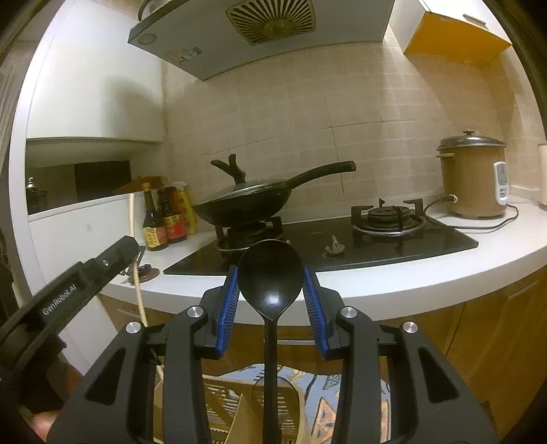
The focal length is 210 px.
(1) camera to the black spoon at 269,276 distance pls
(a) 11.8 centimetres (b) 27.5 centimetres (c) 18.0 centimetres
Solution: a
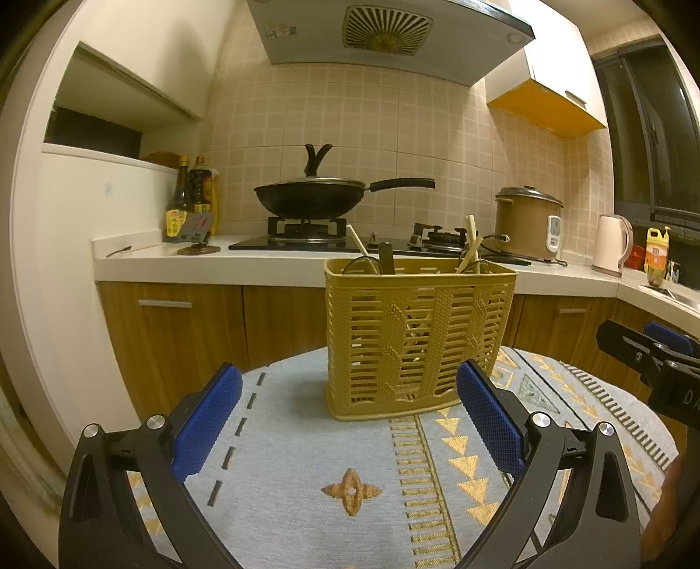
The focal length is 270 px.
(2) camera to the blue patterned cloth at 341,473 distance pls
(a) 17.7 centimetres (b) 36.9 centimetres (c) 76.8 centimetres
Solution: a
